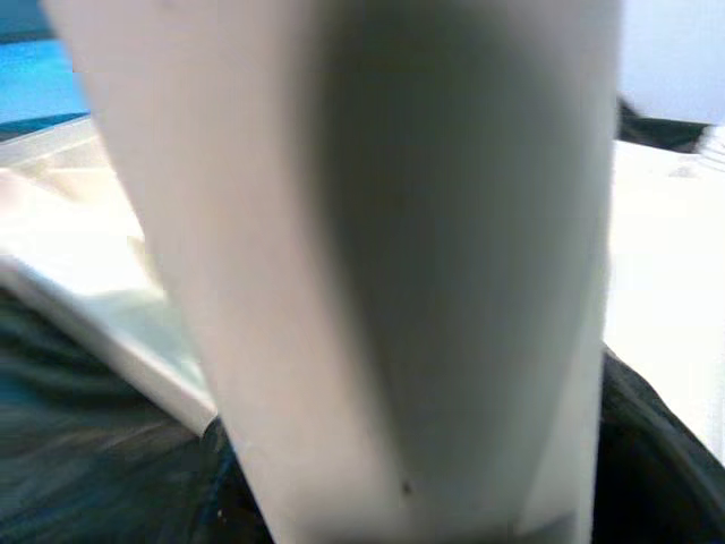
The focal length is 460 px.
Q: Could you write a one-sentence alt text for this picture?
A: A blurry close-up of a large pale object with a grey shadow on it, in front of dark material and bright white surfaces.
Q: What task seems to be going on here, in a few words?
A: Unclear; the close-up doesn't show it
Q: Point column 436, row 355 is how far from the spot at column 398, row 248, in cm? Digits only.
A: 1.2
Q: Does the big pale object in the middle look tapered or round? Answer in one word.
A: Tapered
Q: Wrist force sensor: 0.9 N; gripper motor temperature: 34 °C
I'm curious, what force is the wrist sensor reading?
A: The wrist force sensor reads 0.9 N.
